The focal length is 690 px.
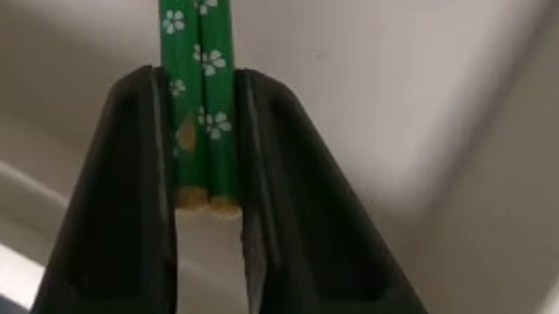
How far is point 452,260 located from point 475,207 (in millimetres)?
32

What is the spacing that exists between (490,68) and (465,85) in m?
0.02

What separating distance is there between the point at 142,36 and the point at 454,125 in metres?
0.20

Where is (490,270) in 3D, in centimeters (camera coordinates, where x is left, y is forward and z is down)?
(-9.9, 36.3, 5.4)

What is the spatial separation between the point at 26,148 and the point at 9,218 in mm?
68

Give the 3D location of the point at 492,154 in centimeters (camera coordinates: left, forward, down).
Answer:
(-11.6, 41.5, -0.2)

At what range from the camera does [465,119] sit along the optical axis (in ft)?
1.46

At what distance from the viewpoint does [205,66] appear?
0.14 m

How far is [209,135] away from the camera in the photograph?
129mm

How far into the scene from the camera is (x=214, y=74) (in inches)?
5.37

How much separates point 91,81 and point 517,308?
256mm

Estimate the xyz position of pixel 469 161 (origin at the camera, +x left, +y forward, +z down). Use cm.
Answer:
(-10.7, 43.2, 0.1)

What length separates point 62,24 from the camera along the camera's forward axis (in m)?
0.40

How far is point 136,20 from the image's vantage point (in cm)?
41.2

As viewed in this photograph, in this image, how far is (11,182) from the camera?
0.896 ft

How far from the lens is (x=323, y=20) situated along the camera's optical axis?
1.429ft

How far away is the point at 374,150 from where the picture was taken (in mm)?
447

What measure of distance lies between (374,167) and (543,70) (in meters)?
0.11
